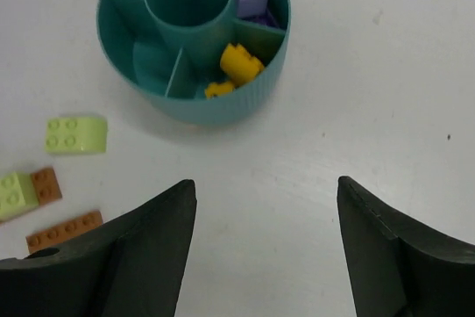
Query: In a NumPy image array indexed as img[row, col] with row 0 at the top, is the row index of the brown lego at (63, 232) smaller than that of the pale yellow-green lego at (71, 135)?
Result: No
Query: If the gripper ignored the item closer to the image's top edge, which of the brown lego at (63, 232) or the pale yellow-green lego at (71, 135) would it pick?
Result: The brown lego
